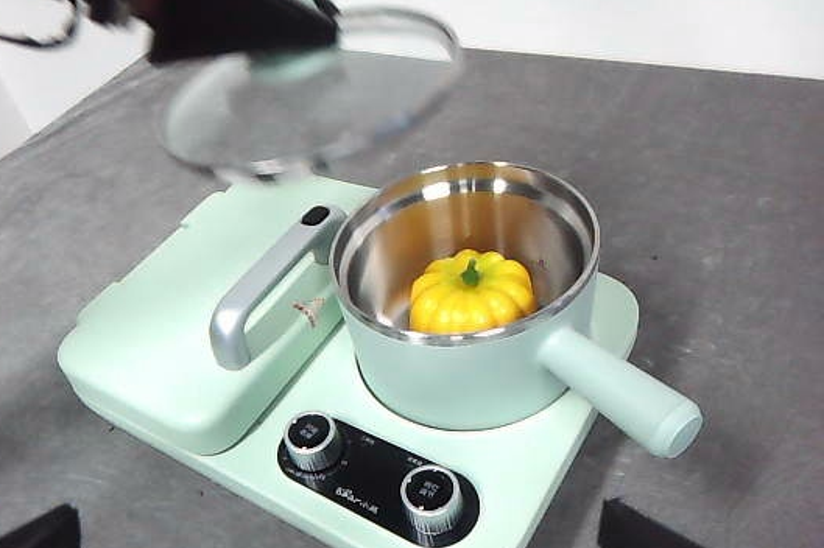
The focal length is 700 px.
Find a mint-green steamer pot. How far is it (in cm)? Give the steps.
Pixel: (486, 379)
Opposite edges: (382, 401), (593, 287)
Size in the image = √((593 - 382)² + (401 - 287)²) = 240 px
True size ≈ 14.1 cm
Distance = focal length × true size / size in the image = 700 × 14.1 / 240 = 41.1 cm
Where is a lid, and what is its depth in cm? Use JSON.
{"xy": [260, 117], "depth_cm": 34.8}
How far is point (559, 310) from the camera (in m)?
0.37
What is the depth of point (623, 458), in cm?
45.5
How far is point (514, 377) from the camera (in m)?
0.39
